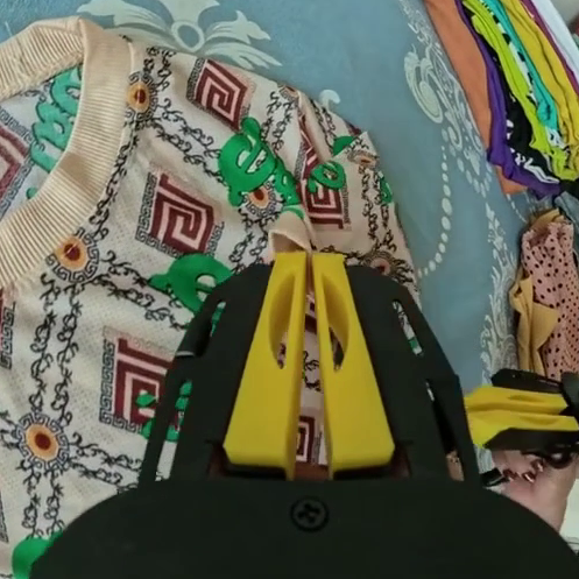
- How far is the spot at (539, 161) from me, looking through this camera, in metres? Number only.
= 0.42
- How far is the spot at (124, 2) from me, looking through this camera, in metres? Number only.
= 0.14
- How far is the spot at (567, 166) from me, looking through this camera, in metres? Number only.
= 0.47
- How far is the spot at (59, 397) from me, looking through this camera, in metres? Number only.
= 0.12
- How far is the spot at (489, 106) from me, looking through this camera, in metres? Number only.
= 0.41
